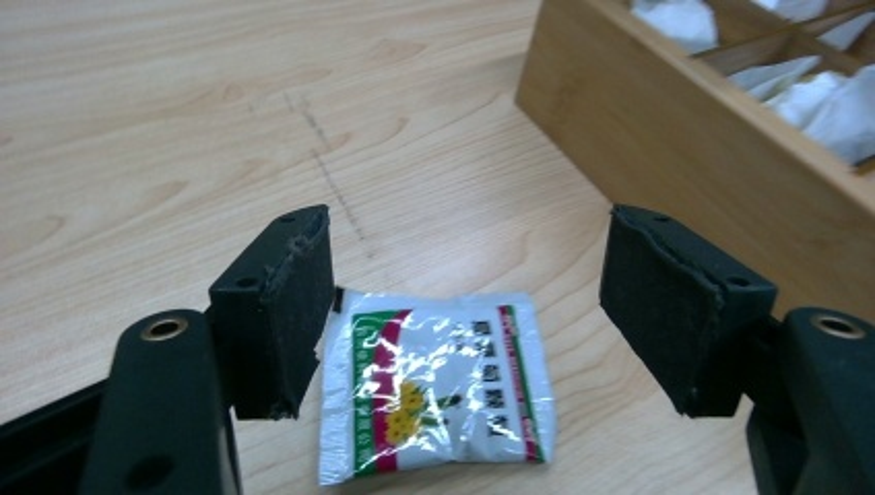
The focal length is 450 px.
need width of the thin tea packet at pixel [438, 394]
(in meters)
0.081 m
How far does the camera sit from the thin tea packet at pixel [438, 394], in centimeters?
15.5 cm
